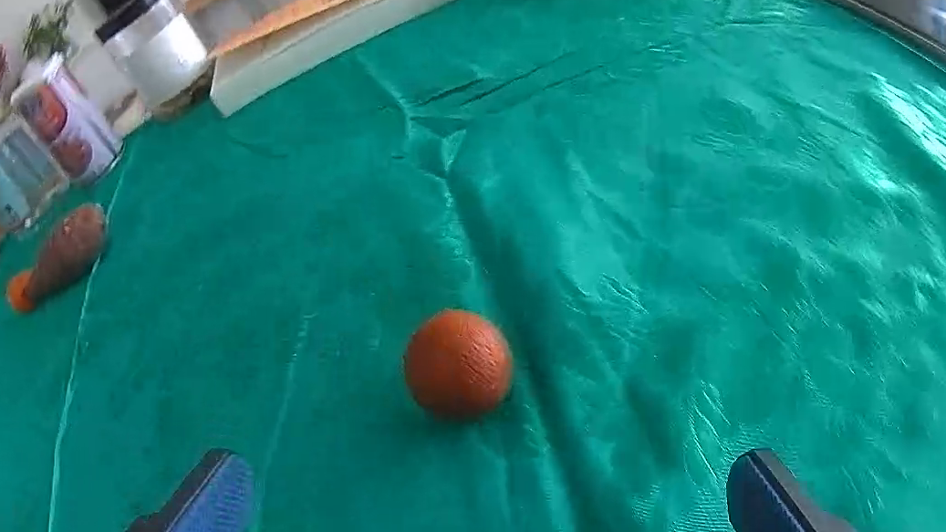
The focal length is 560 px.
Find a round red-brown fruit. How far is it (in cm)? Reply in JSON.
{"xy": [459, 364], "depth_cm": 15.9}
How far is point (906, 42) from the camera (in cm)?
22.2
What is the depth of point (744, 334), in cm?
16.2
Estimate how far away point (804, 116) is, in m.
0.21
